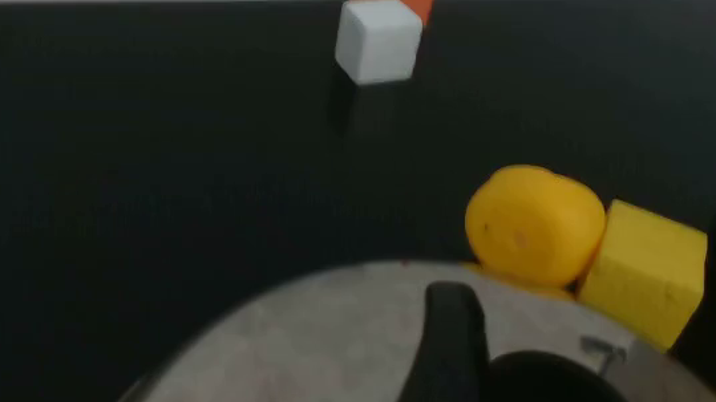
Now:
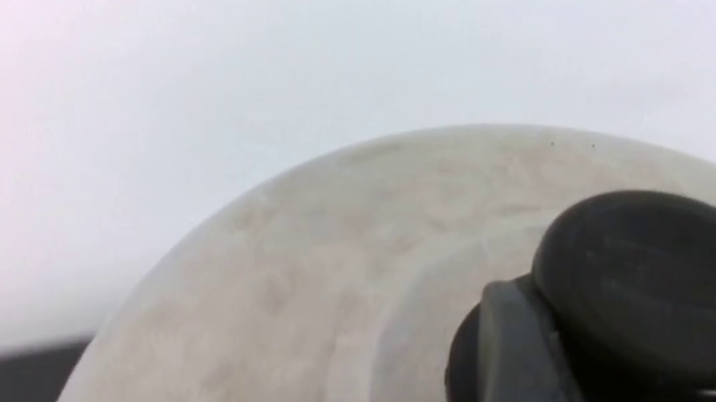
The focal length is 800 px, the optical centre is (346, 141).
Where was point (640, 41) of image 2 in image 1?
out of view
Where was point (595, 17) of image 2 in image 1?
out of view
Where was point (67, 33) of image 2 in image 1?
out of view
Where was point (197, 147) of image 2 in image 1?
out of view
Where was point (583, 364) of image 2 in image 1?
on the gripper
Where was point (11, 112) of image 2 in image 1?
out of view
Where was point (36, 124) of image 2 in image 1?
out of view
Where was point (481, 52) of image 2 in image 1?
out of view
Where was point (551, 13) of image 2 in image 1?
out of view
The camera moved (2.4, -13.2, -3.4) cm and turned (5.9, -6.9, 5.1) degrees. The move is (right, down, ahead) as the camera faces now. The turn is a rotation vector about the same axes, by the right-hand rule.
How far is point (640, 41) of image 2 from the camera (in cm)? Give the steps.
Same point in image 1: out of view, so can't triangulate
Depth by eye ~ 46.6 cm
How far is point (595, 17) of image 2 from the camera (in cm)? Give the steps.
Same point in image 1: out of view, so can't triangulate
Depth by eye ~ 45.1 cm
